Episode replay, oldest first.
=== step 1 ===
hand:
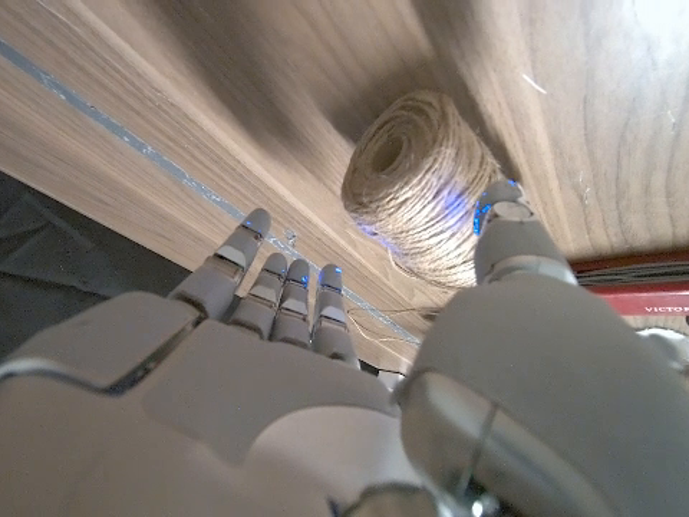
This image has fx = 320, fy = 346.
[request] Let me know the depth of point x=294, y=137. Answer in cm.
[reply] The depth is 21.1 centimetres.
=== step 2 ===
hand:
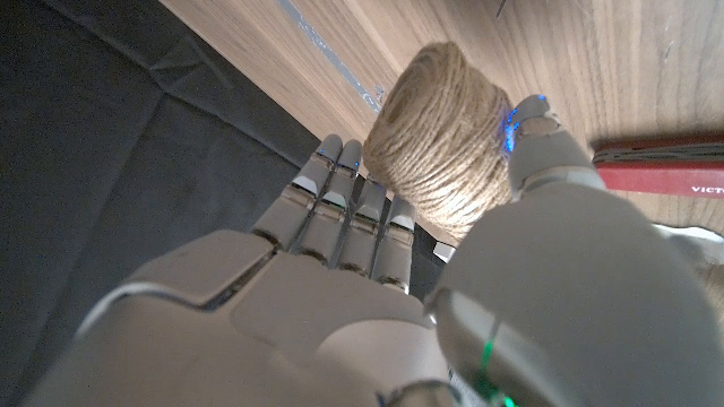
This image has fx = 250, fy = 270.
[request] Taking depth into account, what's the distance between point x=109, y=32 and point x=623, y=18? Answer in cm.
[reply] 60.1 centimetres or so.
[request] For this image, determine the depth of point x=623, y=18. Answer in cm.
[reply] Maybe 14.6 centimetres.
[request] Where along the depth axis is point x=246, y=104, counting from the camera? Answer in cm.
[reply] 48.9 centimetres from the camera.
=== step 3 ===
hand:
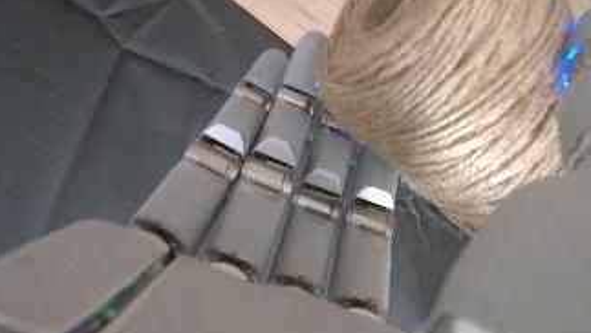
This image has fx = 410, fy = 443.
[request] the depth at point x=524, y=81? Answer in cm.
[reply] 9.7 centimetres or so.
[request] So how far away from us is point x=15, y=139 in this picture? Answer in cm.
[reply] Somewhere near 41.9 centimetres.
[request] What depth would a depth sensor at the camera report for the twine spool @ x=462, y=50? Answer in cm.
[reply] It's 9.7 centimetres away.
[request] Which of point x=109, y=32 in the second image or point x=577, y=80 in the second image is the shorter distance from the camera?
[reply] Point x=577, y=80 in the second image, by the look of it.
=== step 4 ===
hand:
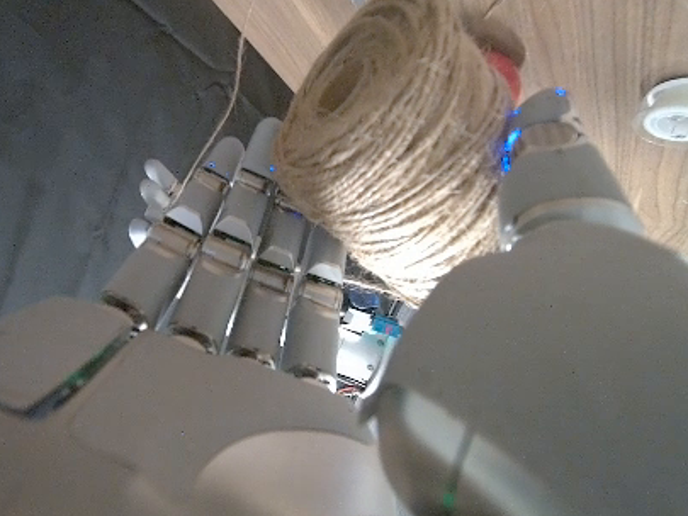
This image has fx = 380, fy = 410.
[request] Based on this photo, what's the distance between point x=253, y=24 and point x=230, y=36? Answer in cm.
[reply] Looks like 4.6 centimetres.
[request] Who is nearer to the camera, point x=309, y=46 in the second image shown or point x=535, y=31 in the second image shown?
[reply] It looks like point x=535, y=31 in the second image shown is nearer.
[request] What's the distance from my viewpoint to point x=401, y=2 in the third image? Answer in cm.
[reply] Close to 10.8 centimetres.
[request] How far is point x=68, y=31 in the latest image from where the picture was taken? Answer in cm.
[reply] Somewhere near 41.8 centimetres.
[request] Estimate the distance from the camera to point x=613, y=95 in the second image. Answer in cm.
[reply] 18.5 centimetres or so.
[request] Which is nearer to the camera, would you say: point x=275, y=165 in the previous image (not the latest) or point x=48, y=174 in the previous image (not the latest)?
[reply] Point x=275, y=165 in the previous image (not the latest), I think.
